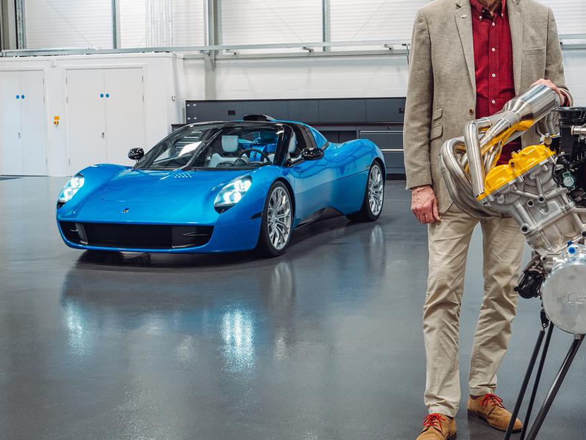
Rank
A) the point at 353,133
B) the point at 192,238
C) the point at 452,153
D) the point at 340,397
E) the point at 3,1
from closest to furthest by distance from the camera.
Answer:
1. the point at 452,153
2. the point at 340,397
3. the point at 192,238
4. the point at 353,133
5. the point at 3,1

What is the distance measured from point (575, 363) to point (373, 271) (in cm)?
236

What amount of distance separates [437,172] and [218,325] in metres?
1.96

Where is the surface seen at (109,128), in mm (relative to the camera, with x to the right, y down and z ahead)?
(-3579, -1799, 16619)

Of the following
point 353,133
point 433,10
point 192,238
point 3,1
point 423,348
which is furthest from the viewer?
point 3,1

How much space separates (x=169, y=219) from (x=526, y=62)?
362 cm

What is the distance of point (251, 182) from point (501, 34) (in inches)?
141

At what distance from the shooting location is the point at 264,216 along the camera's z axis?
240 inches

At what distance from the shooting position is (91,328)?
4.32 meters

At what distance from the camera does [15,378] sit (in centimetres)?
352

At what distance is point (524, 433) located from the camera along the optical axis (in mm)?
2569

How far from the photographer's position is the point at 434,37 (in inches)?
104

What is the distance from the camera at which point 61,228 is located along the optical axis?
6.32 metres

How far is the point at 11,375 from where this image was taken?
3.56 meters

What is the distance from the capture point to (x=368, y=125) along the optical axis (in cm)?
1404

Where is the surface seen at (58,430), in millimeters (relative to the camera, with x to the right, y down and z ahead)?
(-792, 712, 2902)

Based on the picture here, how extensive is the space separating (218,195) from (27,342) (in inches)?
84.8

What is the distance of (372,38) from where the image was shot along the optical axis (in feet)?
50.3

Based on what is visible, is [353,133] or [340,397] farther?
[353,133]

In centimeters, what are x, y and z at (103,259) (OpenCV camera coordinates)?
(-143, 29, 643)

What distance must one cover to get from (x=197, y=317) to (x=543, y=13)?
8.32 feet

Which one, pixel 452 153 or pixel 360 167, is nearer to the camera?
pixel 452 153

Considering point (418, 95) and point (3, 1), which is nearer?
point (418, 95)
